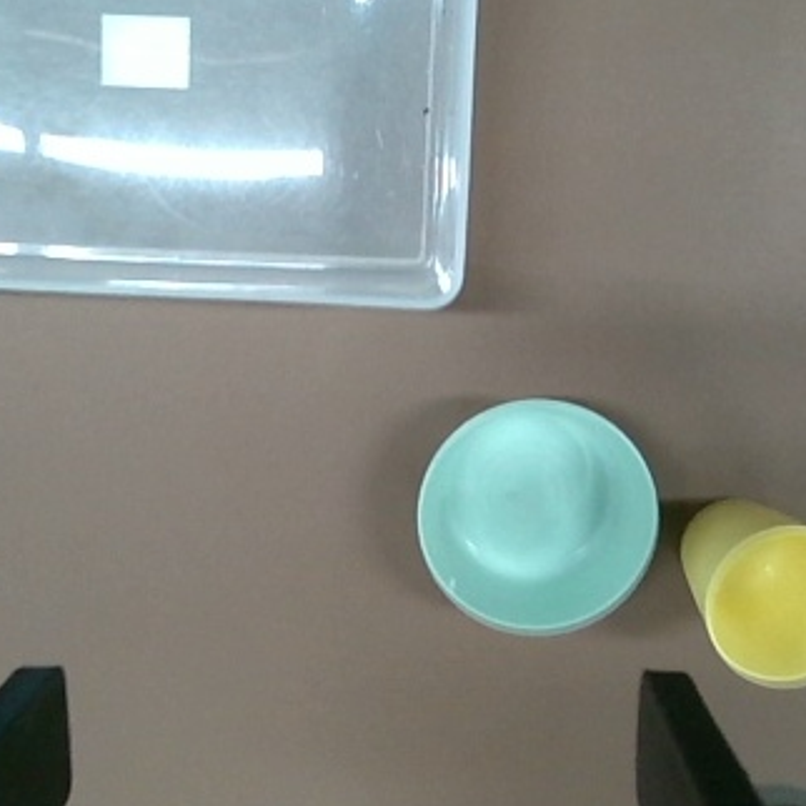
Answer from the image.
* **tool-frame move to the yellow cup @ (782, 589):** 19.5 cm to the right, 8.0 cm down, 31.5 cm forward
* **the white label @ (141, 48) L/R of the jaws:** left
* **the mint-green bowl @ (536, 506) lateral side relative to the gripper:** right
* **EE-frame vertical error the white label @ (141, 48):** 19.4 cm up
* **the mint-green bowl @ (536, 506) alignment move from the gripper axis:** 7.7 cm to the right, 4.9 cm down
